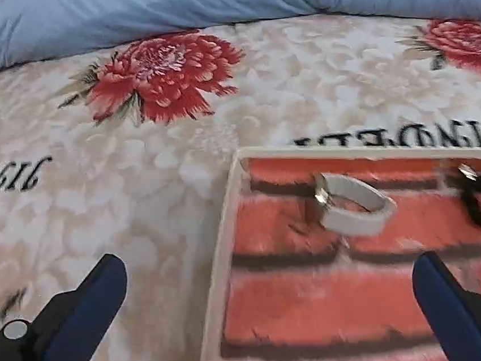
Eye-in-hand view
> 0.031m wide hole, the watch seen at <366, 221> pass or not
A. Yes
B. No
B
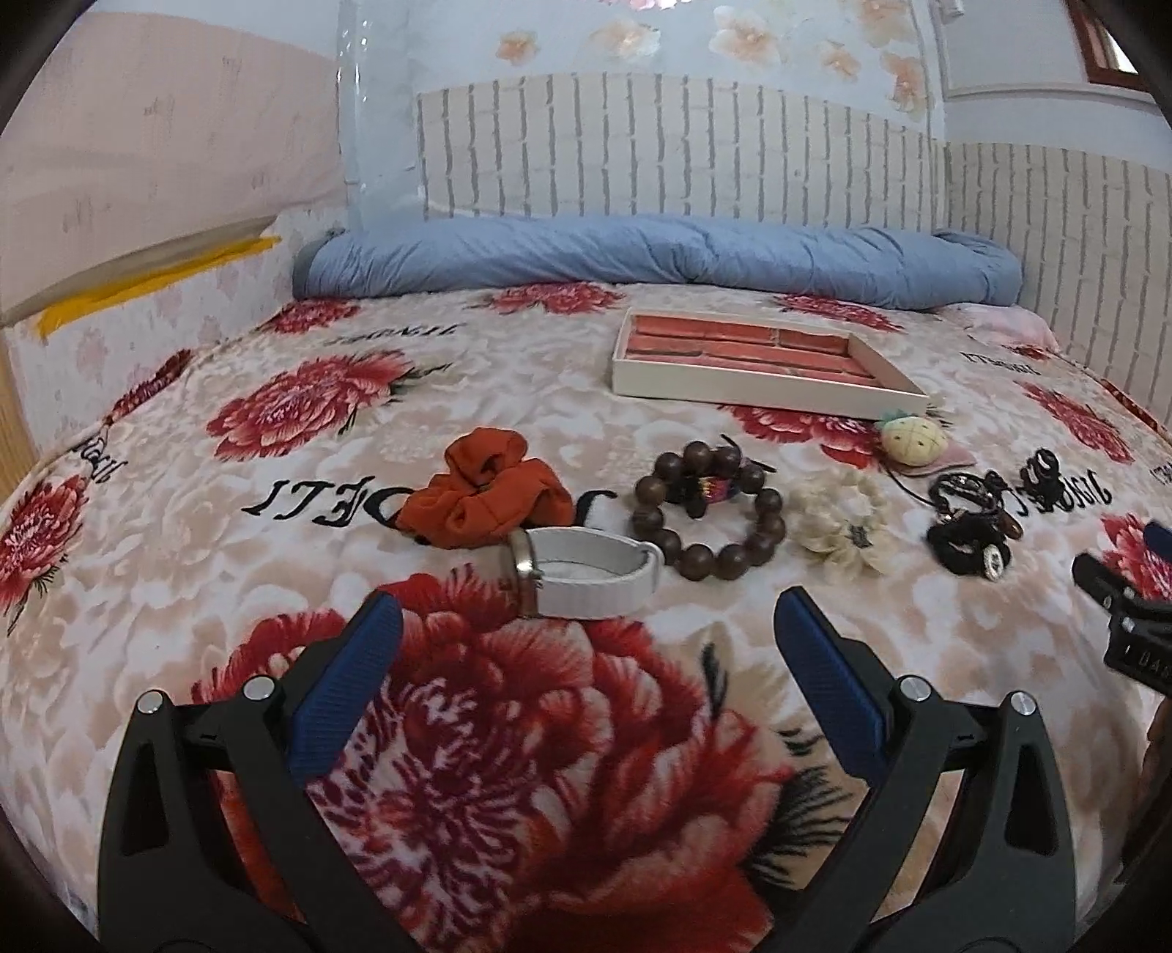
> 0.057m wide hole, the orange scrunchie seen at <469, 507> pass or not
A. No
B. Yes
A
